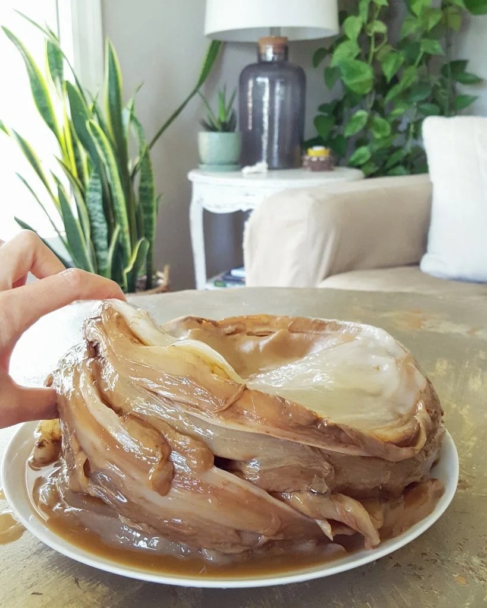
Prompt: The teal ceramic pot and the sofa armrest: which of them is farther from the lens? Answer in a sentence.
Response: My answer is the teal ceramic pot.

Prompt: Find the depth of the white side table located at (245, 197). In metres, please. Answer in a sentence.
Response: That's 2.37 m.

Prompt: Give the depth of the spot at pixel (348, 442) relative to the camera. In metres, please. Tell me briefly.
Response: Approximately 1.07 m.

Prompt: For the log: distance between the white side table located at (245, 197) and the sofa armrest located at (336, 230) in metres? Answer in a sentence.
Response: I get 0.40 m.

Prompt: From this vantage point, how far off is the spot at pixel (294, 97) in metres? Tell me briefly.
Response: About 2.53 m from the camera.

